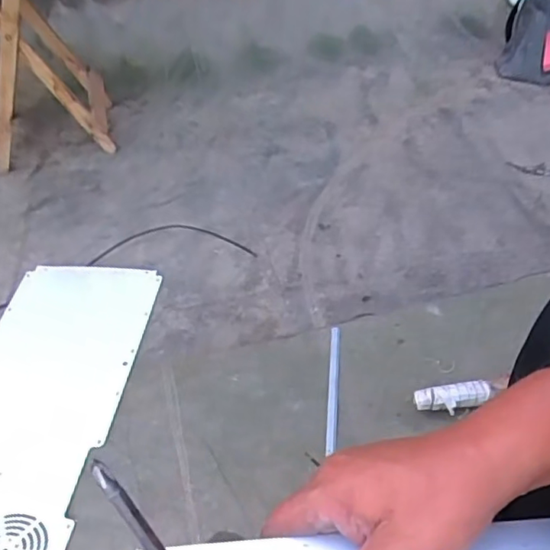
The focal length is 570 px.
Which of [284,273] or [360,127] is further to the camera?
[360,127]

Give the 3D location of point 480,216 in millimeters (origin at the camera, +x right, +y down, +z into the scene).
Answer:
(437, -114, 1241)

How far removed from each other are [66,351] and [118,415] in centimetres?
19.0

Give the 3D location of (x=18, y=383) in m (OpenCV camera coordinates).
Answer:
(-0.445, 0.195, 0.997)

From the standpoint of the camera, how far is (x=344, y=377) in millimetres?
936

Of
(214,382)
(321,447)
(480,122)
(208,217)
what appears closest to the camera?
(321,447)

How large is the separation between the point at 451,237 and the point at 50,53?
3.770ft

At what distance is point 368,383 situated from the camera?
925 millimetres

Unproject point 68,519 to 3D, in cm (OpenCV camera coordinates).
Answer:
(-29.7, 35.2, 78.3)

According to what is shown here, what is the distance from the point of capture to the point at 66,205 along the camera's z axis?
55.46 inches

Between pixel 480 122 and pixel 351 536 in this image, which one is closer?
pixel 351 536

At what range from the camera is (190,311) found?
1.116 m

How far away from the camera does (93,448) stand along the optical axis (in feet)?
2.846

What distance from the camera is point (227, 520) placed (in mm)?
772

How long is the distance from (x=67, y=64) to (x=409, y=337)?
1.195m

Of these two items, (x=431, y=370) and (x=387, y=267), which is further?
(x=387, y=267)

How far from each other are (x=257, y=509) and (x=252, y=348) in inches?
12.69

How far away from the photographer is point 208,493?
800mm

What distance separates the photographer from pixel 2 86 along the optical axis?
147.8cm

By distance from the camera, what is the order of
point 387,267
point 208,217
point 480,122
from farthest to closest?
point 480,122
point 208,217
point 387,267

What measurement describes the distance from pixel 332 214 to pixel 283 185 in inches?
6.32

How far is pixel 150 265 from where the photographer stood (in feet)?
4.045

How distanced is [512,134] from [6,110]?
1219 mm
